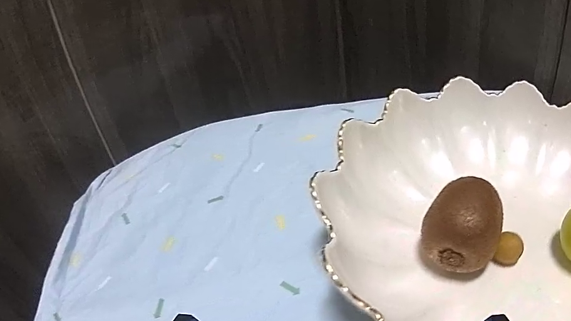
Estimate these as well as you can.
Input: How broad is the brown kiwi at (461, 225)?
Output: about 4.9 centimetres
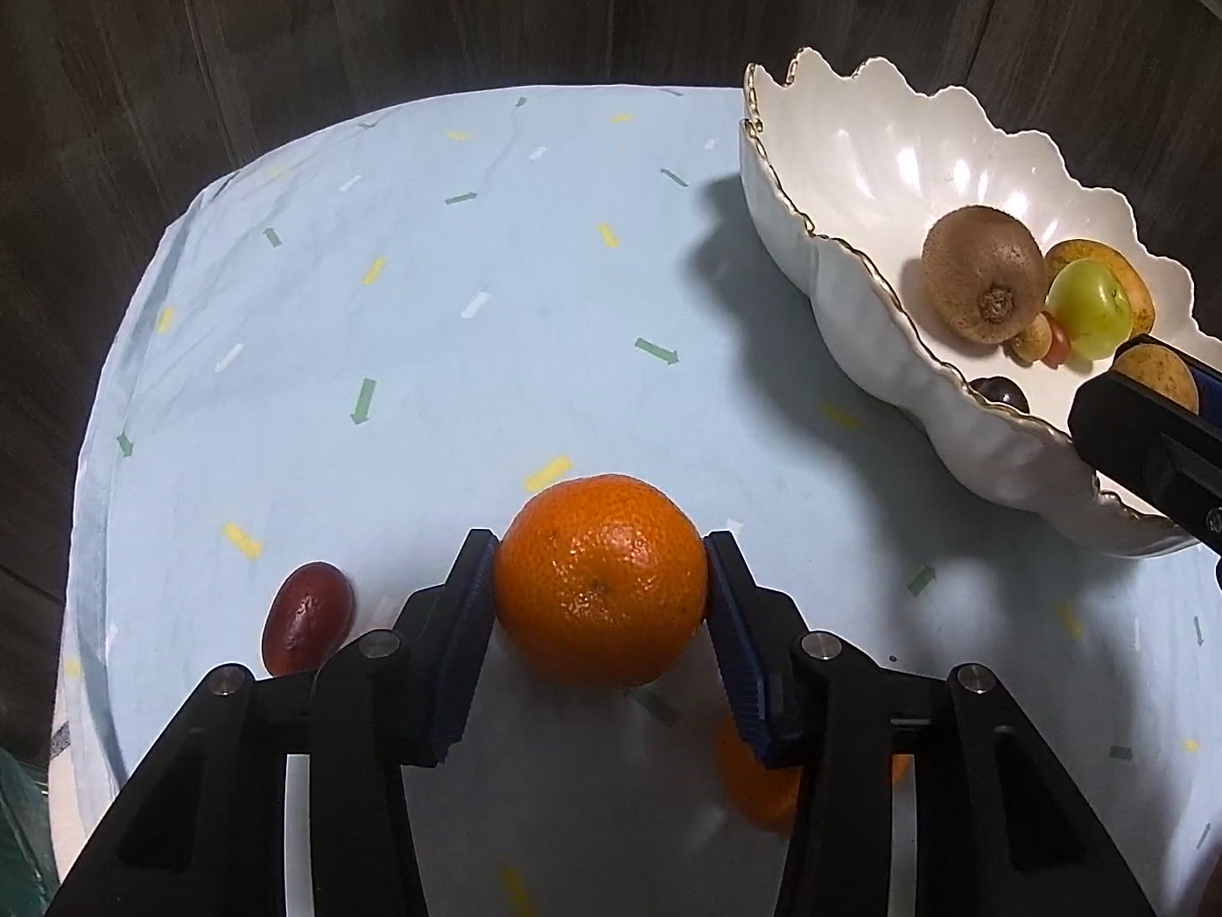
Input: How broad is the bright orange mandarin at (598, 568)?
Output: about 4.3 centimetres
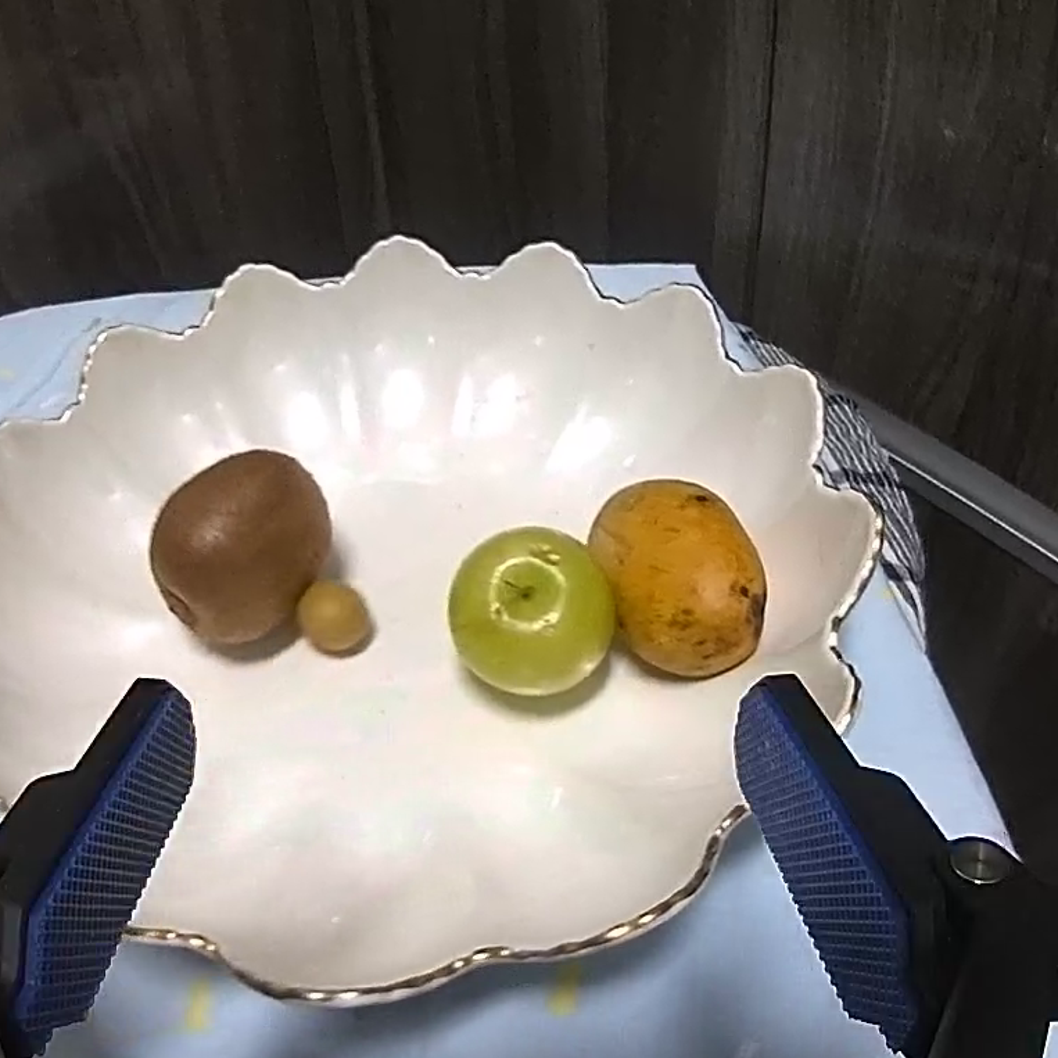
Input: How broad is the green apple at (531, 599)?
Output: about 4.6 centimetres
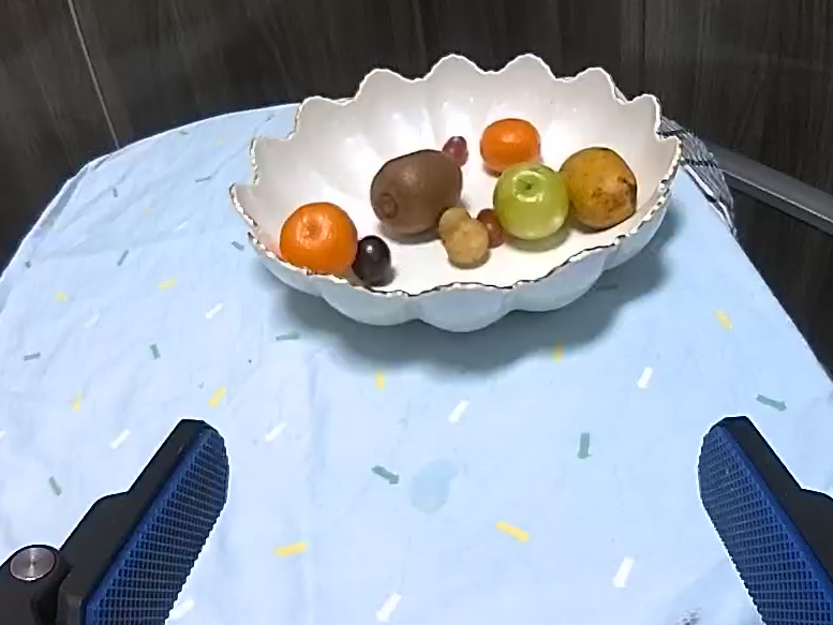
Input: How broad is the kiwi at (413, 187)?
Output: about 6.0 centimetres
